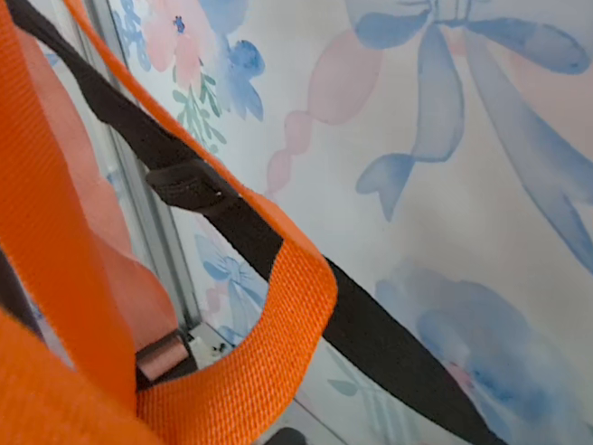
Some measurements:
The surface at (425, 55) lies at roughly 31.0 cm from the camera.
Relative to the camera, the surface at (230, 50) sits at a depth of 44.1 cm.
The distance from the surface at (468, 173) to the surface at (230, 50) is 20.6 cm.
In this image, the surface at (453, 355) is behind the surface at (468, 173) by roughly 7.7 cm.
Of the surface at (452, 219) and the surface at (174, 189), nearest the camera position is the surface at (174, 189).
The scene depth at the surface at (426, 144) is 33.7 cm.
